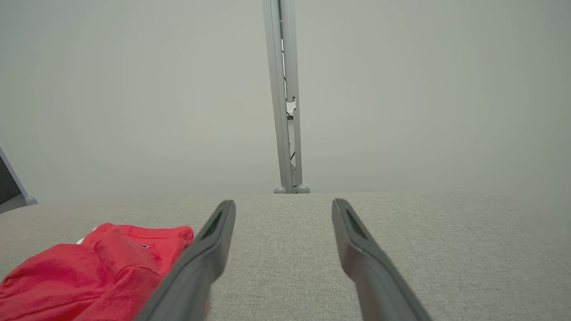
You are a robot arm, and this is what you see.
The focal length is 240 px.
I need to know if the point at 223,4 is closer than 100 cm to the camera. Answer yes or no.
Yes
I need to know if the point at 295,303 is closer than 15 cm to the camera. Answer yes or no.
No
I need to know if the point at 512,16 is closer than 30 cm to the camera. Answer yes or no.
No
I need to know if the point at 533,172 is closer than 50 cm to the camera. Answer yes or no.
No
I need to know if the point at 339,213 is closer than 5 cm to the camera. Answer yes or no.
No
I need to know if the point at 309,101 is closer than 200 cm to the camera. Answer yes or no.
Yes
